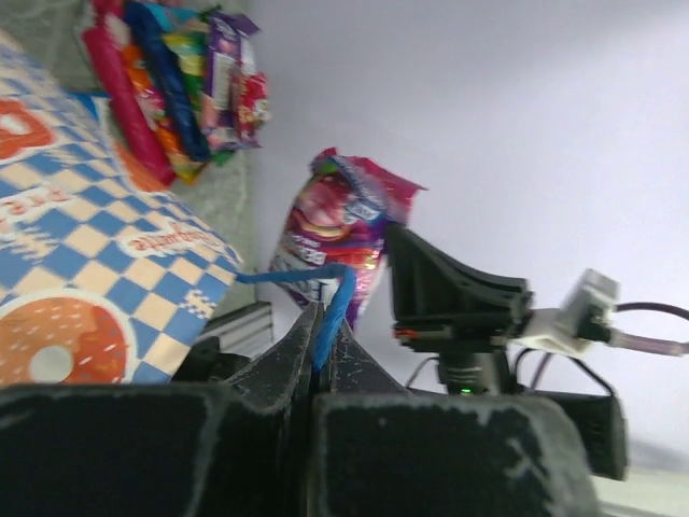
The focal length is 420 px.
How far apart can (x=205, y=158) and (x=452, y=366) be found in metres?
0.399

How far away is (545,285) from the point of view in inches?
28.55

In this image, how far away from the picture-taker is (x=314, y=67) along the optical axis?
0.807 metres

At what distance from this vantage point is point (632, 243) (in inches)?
26.36

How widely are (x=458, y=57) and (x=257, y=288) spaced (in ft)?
1.949

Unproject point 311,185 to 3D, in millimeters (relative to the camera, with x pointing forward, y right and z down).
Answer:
(366, -28, -66)

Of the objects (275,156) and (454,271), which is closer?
(454,271)

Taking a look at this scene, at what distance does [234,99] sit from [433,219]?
1.364 feet

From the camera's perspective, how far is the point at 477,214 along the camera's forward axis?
74.2cm

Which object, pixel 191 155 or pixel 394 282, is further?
pixel 191 155

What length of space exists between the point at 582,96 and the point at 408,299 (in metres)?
0.534

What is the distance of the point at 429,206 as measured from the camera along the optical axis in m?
0.768

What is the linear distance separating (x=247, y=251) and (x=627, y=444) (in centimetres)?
67.2

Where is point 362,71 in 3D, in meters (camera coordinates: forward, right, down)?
(0.776, 0.035, -0.351)

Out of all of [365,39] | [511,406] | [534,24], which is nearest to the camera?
[511,406]

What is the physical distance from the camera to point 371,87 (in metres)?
0.774

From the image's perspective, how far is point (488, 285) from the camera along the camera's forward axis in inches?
12.98

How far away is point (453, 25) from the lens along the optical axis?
0.712 metres

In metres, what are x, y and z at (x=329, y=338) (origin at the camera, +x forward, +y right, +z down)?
(0.111, -0.004, 0.020)

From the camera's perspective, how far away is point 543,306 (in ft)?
2.393

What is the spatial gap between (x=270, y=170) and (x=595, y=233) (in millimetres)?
610

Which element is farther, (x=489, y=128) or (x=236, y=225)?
(x=236, y=225)

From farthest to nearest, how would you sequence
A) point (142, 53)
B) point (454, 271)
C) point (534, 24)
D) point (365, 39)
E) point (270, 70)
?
point (270, 70)
point (365, 39)
point (534, 24)
point (142, 53)
point (454, 271)
